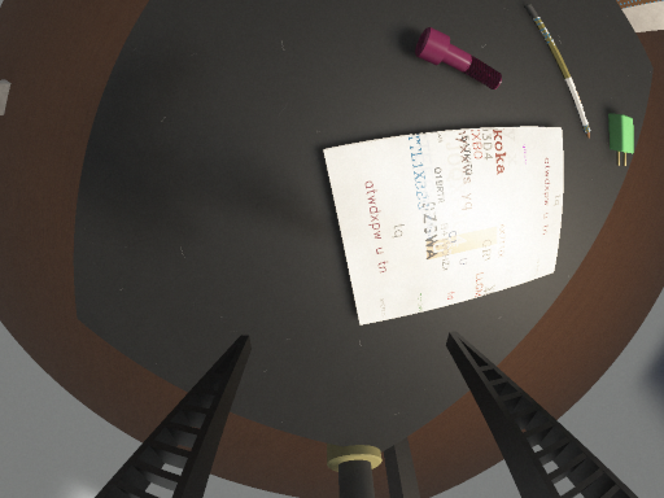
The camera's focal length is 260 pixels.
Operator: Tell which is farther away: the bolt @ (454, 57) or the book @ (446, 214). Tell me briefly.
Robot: Depth comparison of the bolt @ (454, 57) and the book @ (446, 214): the farther is the book.
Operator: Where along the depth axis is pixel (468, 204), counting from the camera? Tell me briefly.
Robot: Pixel (468, 204) lies at roughly 7.0 inches from the camera.
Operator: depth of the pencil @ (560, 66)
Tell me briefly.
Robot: The pencil @ (560, 66) sits 5.1 inches from the camera.
